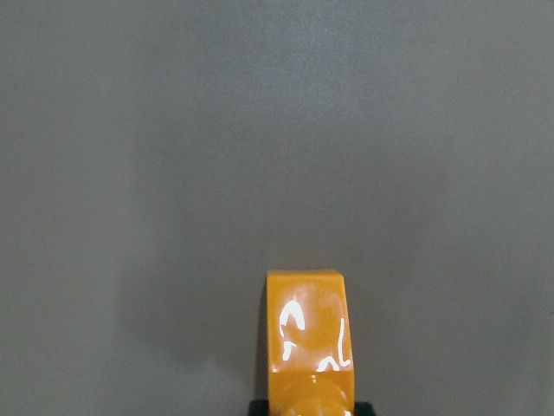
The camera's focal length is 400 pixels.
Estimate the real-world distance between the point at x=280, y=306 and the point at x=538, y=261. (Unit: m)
0.124 m

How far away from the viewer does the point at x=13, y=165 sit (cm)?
17.8 cm

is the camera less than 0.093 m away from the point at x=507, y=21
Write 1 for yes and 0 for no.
0

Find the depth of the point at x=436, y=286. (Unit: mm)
183 mm

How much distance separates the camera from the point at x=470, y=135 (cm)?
18.6 cm

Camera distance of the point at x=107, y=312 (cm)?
17.7 cm

